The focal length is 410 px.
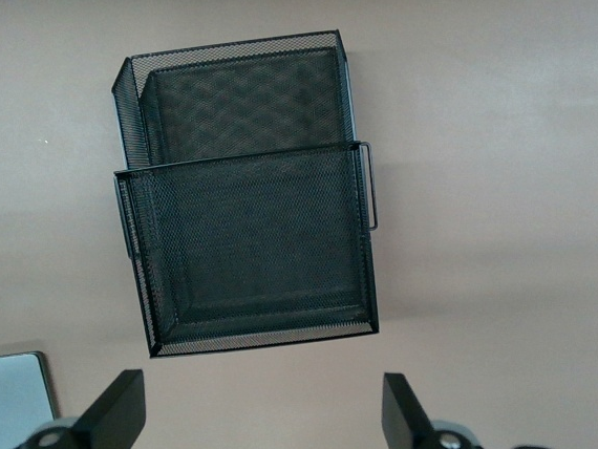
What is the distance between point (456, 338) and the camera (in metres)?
0.58

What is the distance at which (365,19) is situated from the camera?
530mm

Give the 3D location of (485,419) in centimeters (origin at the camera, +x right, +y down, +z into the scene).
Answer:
(27.8, 29.1, 59.7)

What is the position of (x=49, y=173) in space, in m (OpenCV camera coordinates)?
(-0.344, -0.070, 0.554)

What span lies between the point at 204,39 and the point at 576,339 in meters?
0.67

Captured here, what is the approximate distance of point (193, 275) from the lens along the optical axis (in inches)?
21.98

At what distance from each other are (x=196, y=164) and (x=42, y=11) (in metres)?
0.34

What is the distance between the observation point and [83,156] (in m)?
0.55

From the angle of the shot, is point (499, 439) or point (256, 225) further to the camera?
point (499, 439)

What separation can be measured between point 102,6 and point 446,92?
46.4 centimetres

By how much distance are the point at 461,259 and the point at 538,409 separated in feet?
0.86

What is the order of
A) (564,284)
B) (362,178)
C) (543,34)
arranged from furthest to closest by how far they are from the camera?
(564,284), (543,34), (362,178)

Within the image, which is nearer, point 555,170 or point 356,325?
point 356,325

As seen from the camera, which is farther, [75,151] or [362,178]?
[75,151]

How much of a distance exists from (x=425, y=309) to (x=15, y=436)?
64.0 cm

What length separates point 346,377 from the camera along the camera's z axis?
589 millimetres

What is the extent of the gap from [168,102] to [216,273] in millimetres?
238

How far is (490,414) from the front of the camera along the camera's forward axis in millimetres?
596

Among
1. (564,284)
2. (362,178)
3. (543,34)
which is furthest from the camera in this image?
(564,284)

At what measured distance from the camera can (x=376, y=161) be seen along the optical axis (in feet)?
1.81

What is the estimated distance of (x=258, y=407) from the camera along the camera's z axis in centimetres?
59.6

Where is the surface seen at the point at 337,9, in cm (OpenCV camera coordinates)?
(4.9, -27.7, 52.9)

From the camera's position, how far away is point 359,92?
54.1 cm
